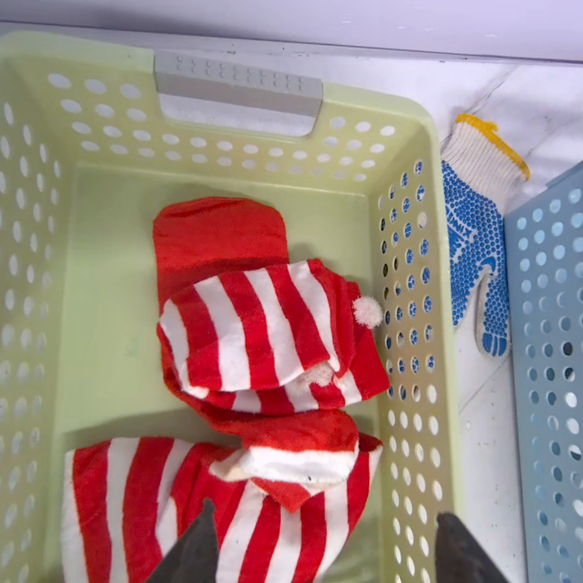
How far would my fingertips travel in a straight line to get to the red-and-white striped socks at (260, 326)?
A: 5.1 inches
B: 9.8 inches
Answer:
A
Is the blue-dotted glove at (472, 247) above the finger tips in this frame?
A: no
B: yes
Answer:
B
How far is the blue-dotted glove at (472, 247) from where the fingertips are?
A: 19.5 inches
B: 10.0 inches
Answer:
B
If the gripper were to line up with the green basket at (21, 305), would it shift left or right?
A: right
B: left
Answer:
B
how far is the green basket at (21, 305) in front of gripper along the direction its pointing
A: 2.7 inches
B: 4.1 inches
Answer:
B
